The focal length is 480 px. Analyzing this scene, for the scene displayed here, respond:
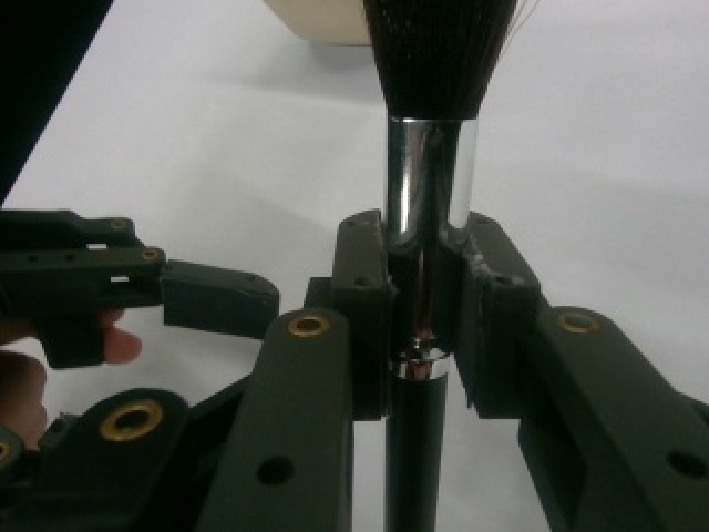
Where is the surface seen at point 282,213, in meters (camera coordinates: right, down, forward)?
(-0.035, -0.026, 0.240)

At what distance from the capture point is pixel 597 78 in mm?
176

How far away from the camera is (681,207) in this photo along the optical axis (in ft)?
0.483

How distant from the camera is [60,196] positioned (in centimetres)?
36.2

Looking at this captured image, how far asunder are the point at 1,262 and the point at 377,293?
0.135m

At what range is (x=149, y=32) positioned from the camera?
376 mm

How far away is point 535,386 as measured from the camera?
75 millimetres

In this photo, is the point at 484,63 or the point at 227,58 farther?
the point at 227,58

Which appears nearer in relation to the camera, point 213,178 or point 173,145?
point 213,178

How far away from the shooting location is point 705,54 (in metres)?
0.158

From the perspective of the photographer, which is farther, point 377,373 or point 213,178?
point 213,178

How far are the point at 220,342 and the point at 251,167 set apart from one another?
95mm

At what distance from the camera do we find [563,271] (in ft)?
0.527

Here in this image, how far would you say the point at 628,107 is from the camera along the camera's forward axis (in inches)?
6.55

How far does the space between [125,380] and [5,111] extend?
0.304 meters

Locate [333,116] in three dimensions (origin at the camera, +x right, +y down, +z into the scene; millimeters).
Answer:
(-10, -75, 243)

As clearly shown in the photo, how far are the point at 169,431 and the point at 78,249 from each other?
5.55 inches
